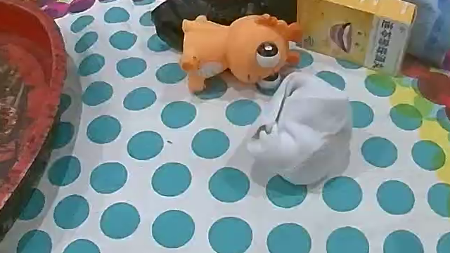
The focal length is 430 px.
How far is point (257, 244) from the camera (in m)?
0.238
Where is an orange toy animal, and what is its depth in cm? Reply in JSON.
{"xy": [252, 45], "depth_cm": 27.2}
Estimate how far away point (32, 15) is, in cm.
33.0
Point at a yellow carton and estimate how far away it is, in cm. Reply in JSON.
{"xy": [349, 23], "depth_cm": 29.3}
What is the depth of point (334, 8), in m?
0.290
